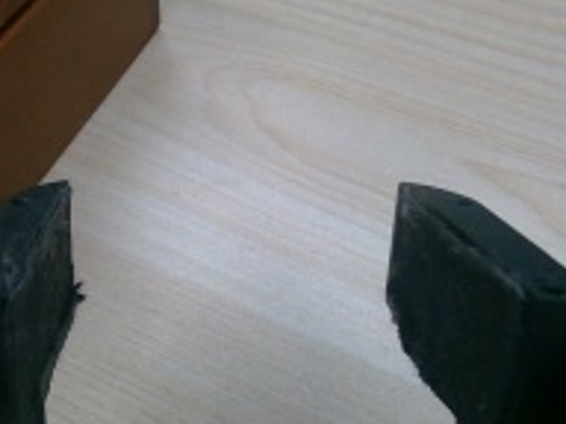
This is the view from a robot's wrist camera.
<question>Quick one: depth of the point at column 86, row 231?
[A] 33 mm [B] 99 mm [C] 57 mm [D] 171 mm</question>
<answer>D</answer>
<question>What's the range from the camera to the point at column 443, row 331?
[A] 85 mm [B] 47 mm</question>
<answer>A</answer>
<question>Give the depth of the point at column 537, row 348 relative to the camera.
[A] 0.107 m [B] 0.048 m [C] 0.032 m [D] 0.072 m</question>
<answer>D</answer>
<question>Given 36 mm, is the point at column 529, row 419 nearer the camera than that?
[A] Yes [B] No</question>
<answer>B</answer>
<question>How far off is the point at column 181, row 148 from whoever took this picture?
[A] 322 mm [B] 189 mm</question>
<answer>B</answer>
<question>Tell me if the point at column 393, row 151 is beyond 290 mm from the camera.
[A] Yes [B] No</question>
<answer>B</answer>
